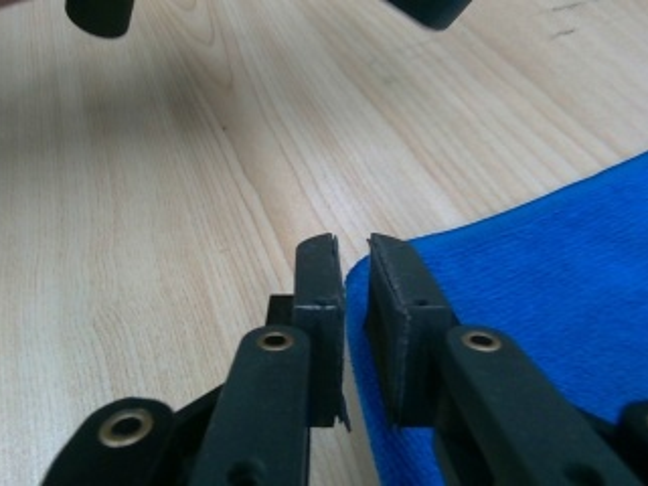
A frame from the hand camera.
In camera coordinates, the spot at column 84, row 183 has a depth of 17.8 cm.
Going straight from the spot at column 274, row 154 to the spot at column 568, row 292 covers 12.0 cm.
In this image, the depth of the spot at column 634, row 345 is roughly 13.4 cm.
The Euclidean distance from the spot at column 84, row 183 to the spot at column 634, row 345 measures 20.5 cm.
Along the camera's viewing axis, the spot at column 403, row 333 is 7.5 cm out.
